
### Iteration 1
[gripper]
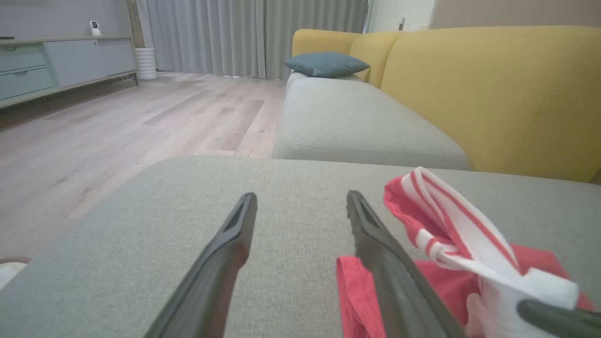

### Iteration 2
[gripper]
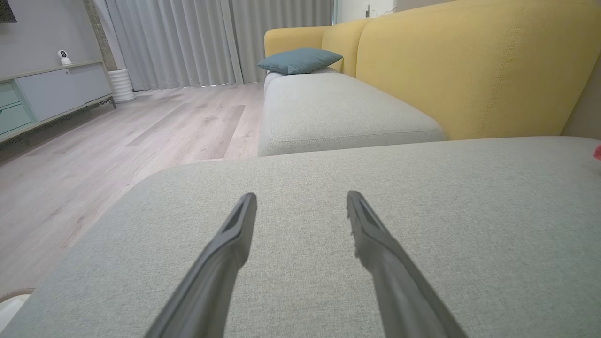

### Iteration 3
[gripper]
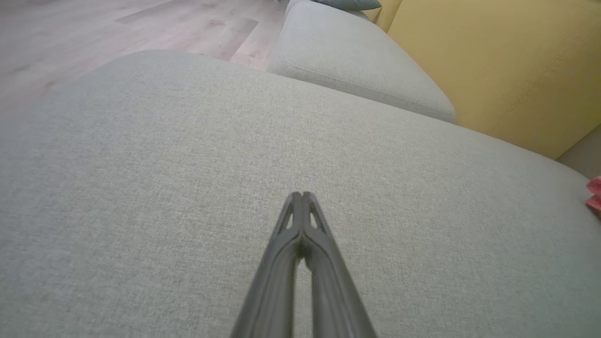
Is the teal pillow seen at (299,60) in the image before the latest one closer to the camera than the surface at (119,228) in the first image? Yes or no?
No

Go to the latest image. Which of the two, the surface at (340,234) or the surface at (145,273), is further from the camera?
The surface at (340,234)

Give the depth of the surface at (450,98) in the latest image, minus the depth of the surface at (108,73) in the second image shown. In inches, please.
-65.2 in

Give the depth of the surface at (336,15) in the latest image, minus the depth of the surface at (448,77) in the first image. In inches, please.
10.4 in

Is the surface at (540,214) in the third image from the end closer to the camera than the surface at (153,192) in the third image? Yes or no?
No

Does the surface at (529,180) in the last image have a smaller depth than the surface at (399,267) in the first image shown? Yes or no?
No

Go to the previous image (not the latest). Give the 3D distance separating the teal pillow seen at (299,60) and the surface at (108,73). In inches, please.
About 88.9 in

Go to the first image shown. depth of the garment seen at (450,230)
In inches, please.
About 4.9 in

